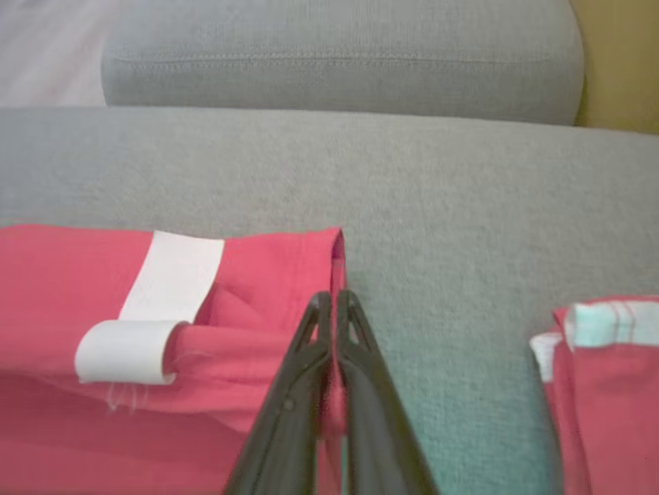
### Determine whether the grey back cushion @ (336, 55) is located at a distance greater than 9 in from the camera.
Yep

### Determine whether pixel (478, 403) is located at a distance greater than 2 in from the camera.
Yep

### Determine whether pixel (433, 329) is located at a distance greater than 10 in from the camera.
Nope

